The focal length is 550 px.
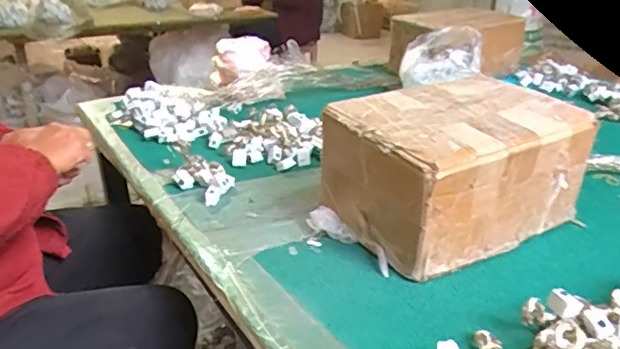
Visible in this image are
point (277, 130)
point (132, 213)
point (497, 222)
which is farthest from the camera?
point (132, 213)

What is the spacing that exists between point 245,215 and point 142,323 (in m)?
0.20

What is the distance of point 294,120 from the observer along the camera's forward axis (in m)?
0.92

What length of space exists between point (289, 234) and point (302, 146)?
0.23 m

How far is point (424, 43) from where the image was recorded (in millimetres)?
1181

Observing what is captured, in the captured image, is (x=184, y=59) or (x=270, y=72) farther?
(x=184, y=59)

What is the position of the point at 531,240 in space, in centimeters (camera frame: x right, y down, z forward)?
(26.8, 7.9, 66.2)

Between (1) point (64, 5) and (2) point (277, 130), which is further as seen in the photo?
(1) point (64, 5)

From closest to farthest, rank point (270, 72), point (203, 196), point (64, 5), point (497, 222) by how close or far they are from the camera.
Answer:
point (497, 222) < point (203, 196) < point (270, 72) < point (64, 5)

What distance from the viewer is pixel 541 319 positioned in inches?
19.53

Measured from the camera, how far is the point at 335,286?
57.9 centimetres

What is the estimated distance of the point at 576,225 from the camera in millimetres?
688

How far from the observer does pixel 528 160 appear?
59.1 centimetres

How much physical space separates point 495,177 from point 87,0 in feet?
7.35

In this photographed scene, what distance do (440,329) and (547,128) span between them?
263 mm

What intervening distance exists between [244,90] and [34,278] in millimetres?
527

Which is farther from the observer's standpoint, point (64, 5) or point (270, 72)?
point (64, 5)

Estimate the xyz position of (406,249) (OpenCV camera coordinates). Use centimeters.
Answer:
(10.2, 8.0, 58.4)

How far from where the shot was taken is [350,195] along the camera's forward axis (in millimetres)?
652

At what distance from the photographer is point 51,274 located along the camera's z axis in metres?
0.88

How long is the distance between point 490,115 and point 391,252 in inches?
7.63

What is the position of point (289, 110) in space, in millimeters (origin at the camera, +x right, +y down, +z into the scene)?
(-35, -110, 942)

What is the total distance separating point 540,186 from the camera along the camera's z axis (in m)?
0.62
